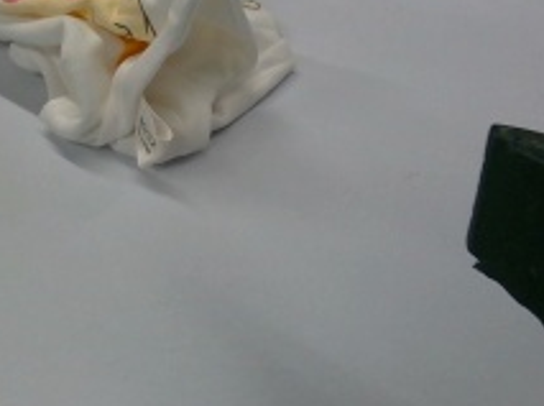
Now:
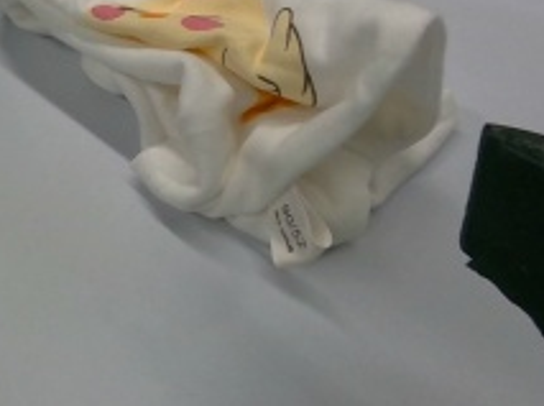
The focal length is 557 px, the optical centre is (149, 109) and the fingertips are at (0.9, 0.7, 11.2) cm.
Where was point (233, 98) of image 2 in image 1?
[103, 45]
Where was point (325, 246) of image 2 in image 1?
[169, 142]
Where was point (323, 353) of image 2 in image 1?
[173, 223]
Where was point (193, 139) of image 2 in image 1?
[72, 78]
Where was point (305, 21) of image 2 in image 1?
out of view
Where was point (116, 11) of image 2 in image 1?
out of view
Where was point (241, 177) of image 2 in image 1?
[112, 106]
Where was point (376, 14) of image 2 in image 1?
out of view
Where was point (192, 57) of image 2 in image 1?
[71, 18]
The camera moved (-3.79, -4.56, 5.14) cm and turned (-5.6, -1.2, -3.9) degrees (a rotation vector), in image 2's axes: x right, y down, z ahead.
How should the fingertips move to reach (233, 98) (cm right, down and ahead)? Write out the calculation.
Same point in image 1: (103, 45)
Lens distortion: small
With the camera's turn undone = (103, 45) rotated by (5.6, 1.2, 3.9) degrees = (120, -13)
Shift in x = 120 - 233 = -113 px
Pixels from centre = 120 - 149 = -29 px
Depth = (focal length * move right - pixels from centre * move ahead) / shift = (557 * (-3.79) - (-29) * 5.14) / (-113) = (-2111.03 - (-149.06)) / (-113) = -1961.97 / (-113) = 17.4 cm
Right of the camera = (x - centre x) * depth / focal length = (233 - 149) * 17.4 / 557 = 2.6 cm
Down from the camera = (y - centre y) * depth / focal length = (98 - 109) * 17.4 / 557 = -0.3 cm
From the fingertips = (right, down, depth) - fingertips = (2.6, -0.3, 17.4) - (0.9, 0.7, 11.2) = (1.7, -1.0, 6.2) cm
Between the fingers? no
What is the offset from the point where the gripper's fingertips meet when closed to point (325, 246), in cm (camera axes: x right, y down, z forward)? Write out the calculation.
Same point in image 1: (169, 142)
Lens distortion: small
With the camera's turn undone = (169, 142) rotated by (5.6, 1.2, 3.9) degrees = (180, 89)
Shift in y = 89 - 246 = -157 px
Pixels from centre = 89 - 109 = -20 px
Depth = (focal length * move down - pixels from centre * move ahead) / shift = (557 * (-4.56) - (-20) * 5.14) / (-157) = (-2539.92 - (-102.8)) / (-157) = -2437.12 / (-157) = 15.5 cm
Right of the camera = (x - centre x) * depth / focal length = (325 - 149) * 15.5 / 557 = 4.9 cm
Down from the camera = (y - centre y) * depth / focal length = (246 - 109) * 15.5 / 557 = 3.8 cm
From the fingertips = (right, down, depth) - fingertips = (4.9, 3.8, 15.5) - (0.9, 0.7, 11.2) = (4.0, 3.1, 4.3) cm
Between the fingers? no
